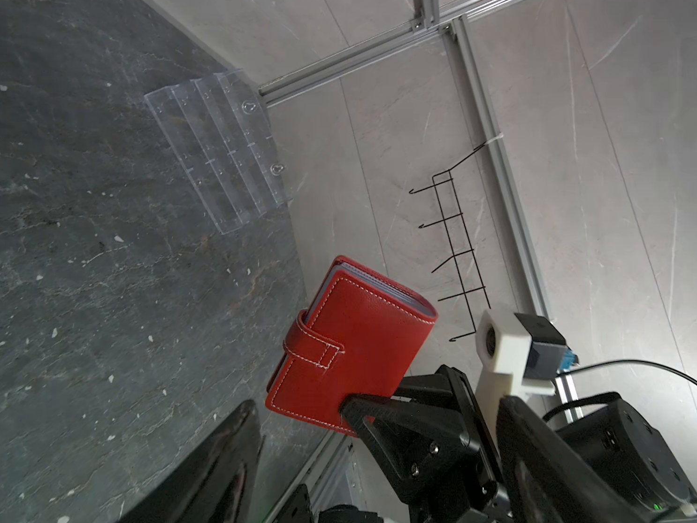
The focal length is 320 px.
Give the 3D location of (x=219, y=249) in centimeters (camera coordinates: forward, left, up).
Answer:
(50.0, 19.0, 1.9)

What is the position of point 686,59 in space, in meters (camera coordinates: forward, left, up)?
(0.505, -0.641, 0.355)

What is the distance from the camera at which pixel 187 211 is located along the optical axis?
0.459 m

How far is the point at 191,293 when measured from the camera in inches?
17.16

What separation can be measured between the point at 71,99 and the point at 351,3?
48.2cm

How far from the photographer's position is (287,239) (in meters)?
0.693

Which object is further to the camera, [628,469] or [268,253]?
[268,253]

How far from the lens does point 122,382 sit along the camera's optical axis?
33.8 cm

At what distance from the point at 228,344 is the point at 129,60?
373 millimetres

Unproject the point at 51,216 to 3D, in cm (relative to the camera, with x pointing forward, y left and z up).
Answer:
(31.2, 26.4, 4.0)

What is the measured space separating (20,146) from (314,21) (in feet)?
1.683

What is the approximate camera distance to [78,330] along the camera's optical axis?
314 mm

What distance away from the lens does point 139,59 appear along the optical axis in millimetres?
436

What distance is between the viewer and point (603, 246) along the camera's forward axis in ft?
1.855

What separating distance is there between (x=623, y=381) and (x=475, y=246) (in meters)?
0.364

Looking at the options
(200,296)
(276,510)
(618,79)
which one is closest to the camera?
(200,296)

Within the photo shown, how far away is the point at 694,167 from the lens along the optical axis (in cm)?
50.9

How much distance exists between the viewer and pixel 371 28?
65.2 centimetres

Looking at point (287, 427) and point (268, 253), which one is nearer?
point (287, 427)

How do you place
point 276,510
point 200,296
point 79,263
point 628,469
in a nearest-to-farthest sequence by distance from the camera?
point 628,469 → point 79,263 → point 200,296 → point 276,510

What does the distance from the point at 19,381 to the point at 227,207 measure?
29.4cm

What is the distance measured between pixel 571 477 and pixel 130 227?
0.432 metres
